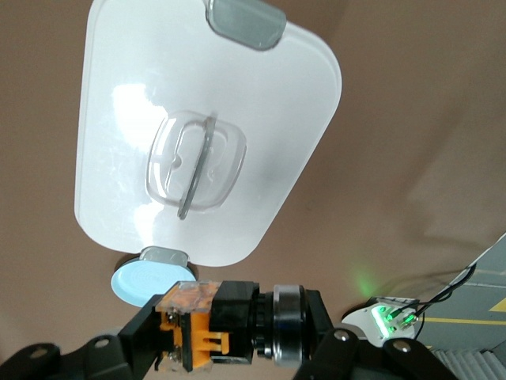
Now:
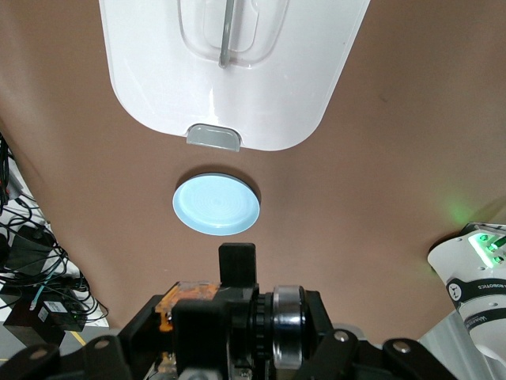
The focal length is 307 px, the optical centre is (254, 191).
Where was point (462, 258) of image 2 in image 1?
[366, 327]
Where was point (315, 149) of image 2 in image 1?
hidden
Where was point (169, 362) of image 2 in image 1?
moved
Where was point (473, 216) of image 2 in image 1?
[375, 291]
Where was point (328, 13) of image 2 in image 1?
[266, 185]
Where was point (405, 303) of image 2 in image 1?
hidden
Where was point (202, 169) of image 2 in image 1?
hidden
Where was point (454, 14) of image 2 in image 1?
[358, 159]
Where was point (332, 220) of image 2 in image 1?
hidden
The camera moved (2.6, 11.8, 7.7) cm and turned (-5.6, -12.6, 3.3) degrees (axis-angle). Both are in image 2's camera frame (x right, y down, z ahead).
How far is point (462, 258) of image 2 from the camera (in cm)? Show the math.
Match in image 1: (366, 327)
Lens distortion: small
Without the rotation = (366, 327) rotated by (5.6, 12.6, -3.3) degrees = (452, 297)
Parallax in y = 297 - 258 = 39 px
Pixels from centre = 297 - 191 = 106 px
Depth = (focal length * move down - pixels from centre * move ahead) / parallax = (307 * 11.8 - 106 * 7.7) / 39 = (3622.6 - 816.2) / 39 = 2806.4 / 39 = 72.0 cm
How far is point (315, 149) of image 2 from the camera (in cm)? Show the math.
Match in image 1: hidden, so can't triangulate
Depth by eye ~ 57.7 cm
